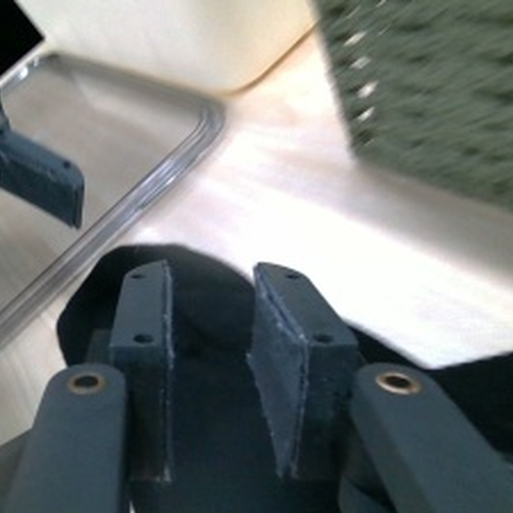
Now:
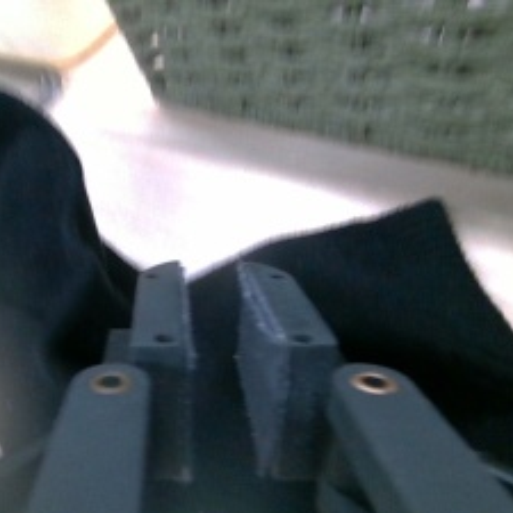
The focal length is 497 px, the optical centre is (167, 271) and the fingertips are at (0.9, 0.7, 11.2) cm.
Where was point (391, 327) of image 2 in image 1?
out of view
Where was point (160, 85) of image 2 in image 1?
[362, 139]
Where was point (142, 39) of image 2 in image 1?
[354, 90]
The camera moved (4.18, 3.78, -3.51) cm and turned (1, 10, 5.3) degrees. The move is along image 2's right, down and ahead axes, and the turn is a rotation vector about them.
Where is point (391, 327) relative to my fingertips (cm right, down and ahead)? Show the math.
Match in image 1: out of view, so can't triangulate
Estimated depth ≈ 11.4 cm
Right of the camera = (x − centre x) × depth / focal length = (391 − 167) × 11.4 / 497 = 5.1 cm
Down from the camera = (y − centre y) × depth / focal length = (327 − 271) × 11.4 / 497 = 1.3 cm
From the fingertips = (right, down, depth) − fingertips = (5.1, 1.3, 11.4) − (0.9, 0.7, 11.2) = (4.2, 0.6, 0.2) cm
Is that point where the fingertips would close? maybe
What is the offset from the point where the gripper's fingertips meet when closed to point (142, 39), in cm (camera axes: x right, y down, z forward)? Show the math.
Match in image 1: (354, 90)
Lens distortion: small
Without the rotation = (354, 90) rotated by (-1, -10, -5.3) degrees = (244, 96)
Shift in x = 244 − 142 = 102 px
Pixels from centre = 244 − 167 = 77 px
Depth = (focal length × move right − pixels from centre × move ahead) / shift = (497 × 4.18 − 77 × (-3.51)) / 102 = (2077.46 − (-270.27)) / 102 = 2347.73 / 102 = 23.0 cm
Right of the camera = (x − centre x) × depth / focal length = (142 − 167) × 23.0 / 497 = -1.2 cm
Down from the camera = (y − centre y) × depth / focal length = (39 − 271) × 23.0 / 497 = -10.7 cm
From the fingertips = (right, down, depth) − fingertips = (-1.2, -10.7, 23.0) − (0.9, 0.7, 11.2) = (-2.1, -11.4, 11.8) cm
Is that point where the fingertips would close? no
